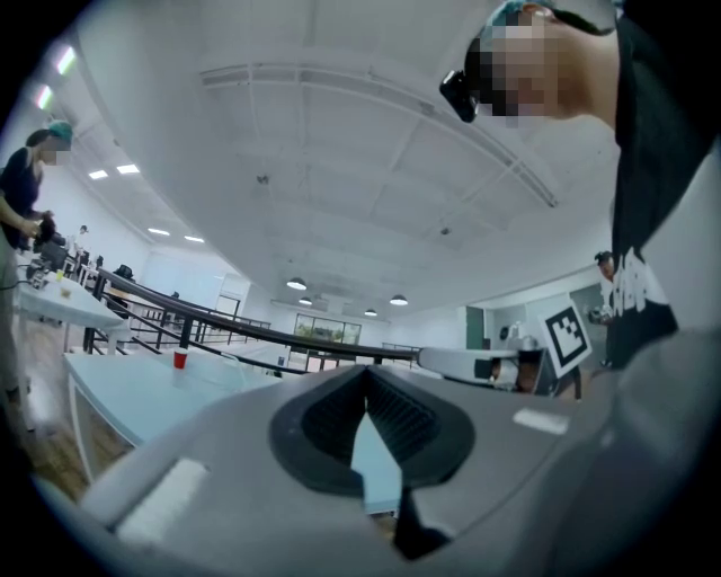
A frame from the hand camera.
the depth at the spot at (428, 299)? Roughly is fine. approximately 20 ft
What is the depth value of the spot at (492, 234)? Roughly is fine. approximately 12 ft
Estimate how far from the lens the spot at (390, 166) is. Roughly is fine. approximately 9 ft
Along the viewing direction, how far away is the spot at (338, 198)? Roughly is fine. approximately 12 ft
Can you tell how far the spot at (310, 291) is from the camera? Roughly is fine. approximately 27 ft
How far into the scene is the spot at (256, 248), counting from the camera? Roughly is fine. approximately 15 ft
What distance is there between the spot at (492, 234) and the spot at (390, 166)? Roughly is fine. approximately 10 ft
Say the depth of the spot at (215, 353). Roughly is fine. approximately 3 ft
